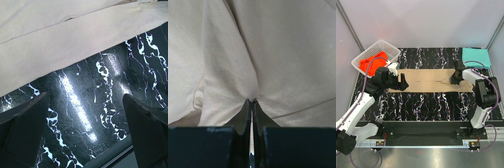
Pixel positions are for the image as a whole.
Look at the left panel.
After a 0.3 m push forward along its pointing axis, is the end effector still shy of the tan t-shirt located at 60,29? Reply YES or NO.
NO.
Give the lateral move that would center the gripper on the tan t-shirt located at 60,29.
Left by 2.4 in.
